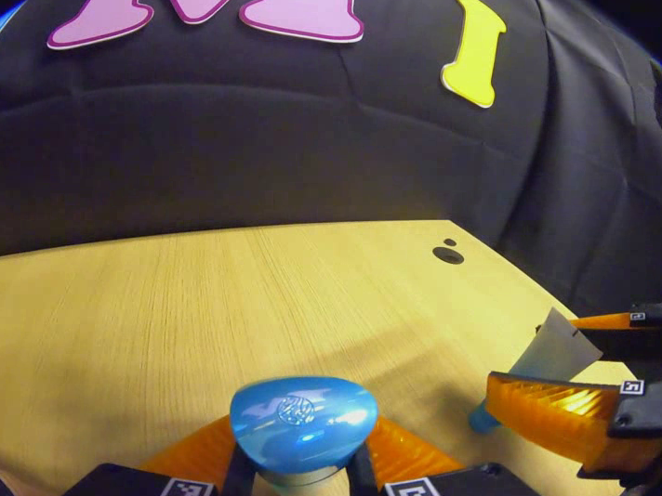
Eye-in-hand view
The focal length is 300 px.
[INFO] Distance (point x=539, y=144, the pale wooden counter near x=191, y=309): 81 cm.
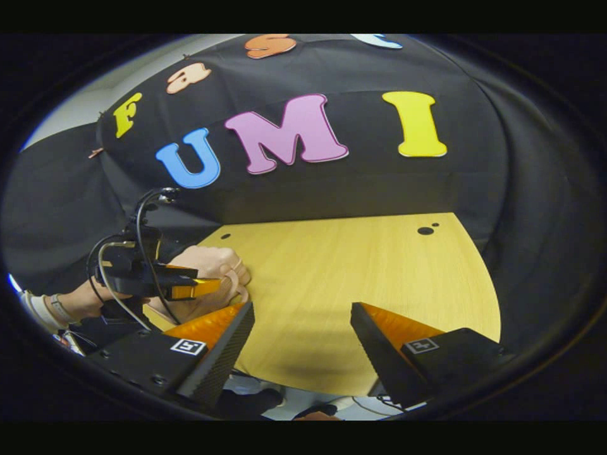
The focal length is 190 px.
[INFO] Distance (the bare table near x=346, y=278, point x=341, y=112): 57 cm.
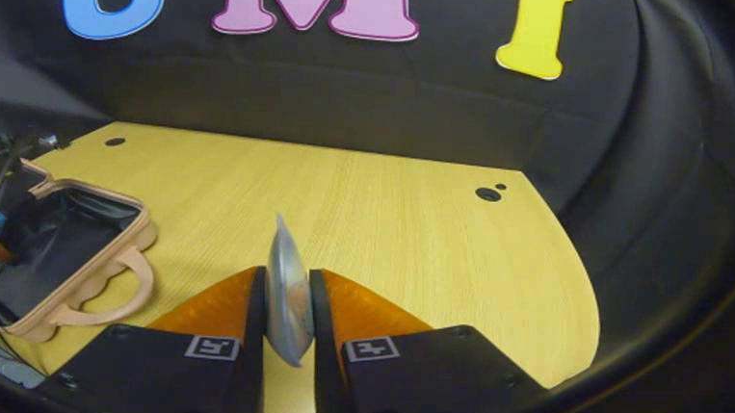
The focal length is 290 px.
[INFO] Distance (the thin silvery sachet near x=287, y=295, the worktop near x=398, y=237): 35 cm.
